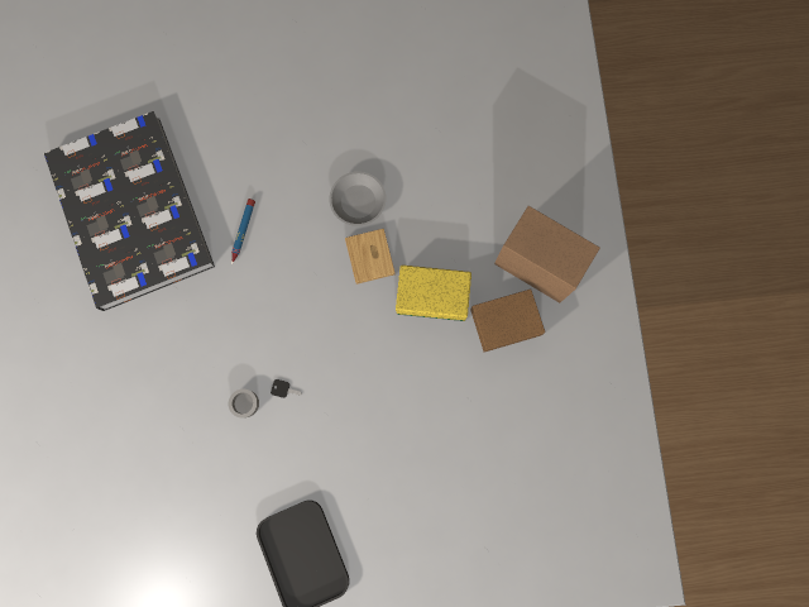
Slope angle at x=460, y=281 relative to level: 0 degrees
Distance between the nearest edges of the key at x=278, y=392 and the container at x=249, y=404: 1.8 cm
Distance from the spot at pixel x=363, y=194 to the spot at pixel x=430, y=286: 16.5 cm
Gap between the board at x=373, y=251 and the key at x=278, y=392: 15.7 cm
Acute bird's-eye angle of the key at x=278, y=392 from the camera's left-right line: 15 degrees
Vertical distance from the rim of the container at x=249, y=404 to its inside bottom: 1.3 cm
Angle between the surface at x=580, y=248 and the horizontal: 0 degrees
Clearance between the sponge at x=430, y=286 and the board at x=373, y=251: 0.6 cm
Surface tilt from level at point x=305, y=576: 0 degrees
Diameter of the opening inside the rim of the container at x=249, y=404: 2.7 cm
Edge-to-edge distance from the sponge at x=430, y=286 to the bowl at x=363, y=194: 7.4 cm
